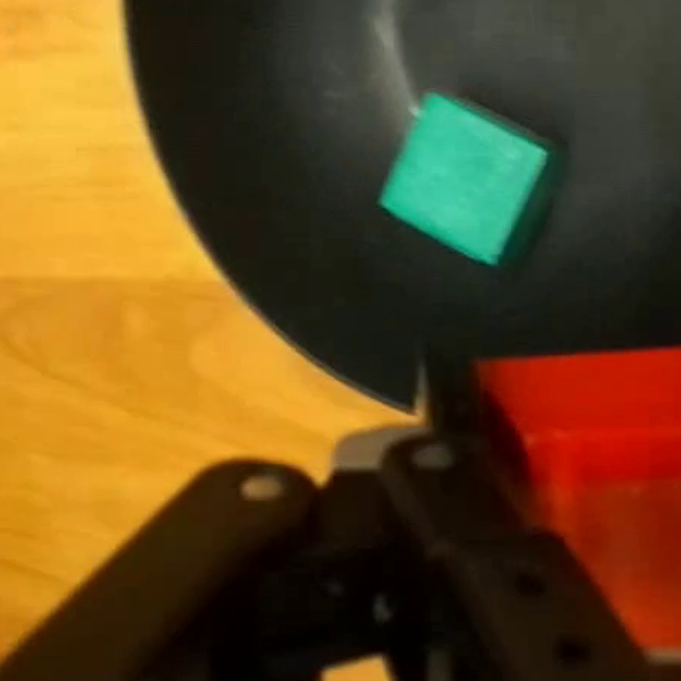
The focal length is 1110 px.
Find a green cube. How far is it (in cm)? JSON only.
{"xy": [469, 181], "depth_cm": 28.4}
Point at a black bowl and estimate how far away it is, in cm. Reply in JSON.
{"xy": [651, 44], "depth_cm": 27.3}
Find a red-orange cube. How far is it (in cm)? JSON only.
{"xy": [627, 439], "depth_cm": 14.5}
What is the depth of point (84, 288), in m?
0.413
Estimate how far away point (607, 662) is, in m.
0.085
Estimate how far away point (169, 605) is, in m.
0.098
